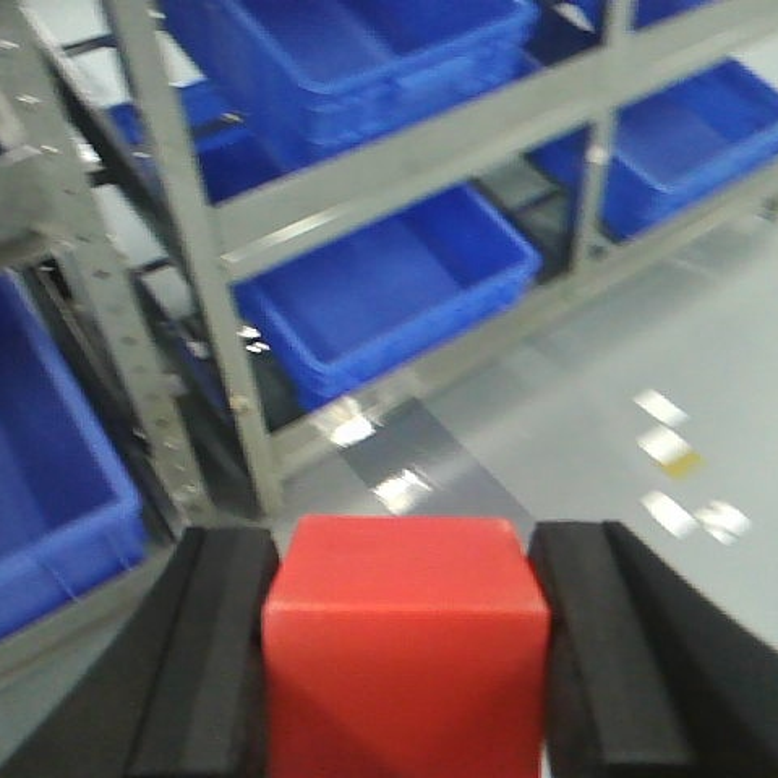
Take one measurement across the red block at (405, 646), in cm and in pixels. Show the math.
Physical size ≈ 3.5 cm
Opposite edges: (263, 646), (548, 646)
Size in the image = 548 - 263 = 285 px
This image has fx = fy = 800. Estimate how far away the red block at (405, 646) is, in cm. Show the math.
Distance from the camera = focal length · physical size / size in the image = 800 · 3.5 / 285 = 9.8 cm
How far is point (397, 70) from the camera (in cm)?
90.2
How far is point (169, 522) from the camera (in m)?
1.062
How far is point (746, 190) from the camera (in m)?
1.475
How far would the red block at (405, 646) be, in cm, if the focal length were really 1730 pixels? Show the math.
Distance from the camera = focal length · physical size / size in the image = 1730 · 3.5 / 285 = 21.2 cm
